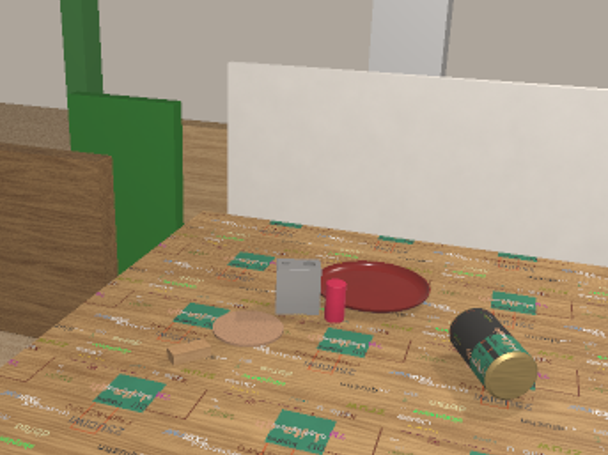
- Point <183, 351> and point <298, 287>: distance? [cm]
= 21
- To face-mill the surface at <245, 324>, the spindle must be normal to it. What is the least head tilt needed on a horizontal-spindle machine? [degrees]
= 90
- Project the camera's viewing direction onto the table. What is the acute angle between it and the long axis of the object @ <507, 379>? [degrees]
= 12
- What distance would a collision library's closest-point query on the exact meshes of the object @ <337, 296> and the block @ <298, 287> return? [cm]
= 1
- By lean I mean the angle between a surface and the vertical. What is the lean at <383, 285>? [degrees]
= 90
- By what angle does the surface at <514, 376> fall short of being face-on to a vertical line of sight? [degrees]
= 90
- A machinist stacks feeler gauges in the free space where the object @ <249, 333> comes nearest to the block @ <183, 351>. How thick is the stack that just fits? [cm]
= 3
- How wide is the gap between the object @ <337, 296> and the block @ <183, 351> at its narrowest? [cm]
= 19
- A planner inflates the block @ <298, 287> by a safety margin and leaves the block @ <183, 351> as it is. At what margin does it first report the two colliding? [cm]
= 14
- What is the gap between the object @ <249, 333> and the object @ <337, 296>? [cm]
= 6
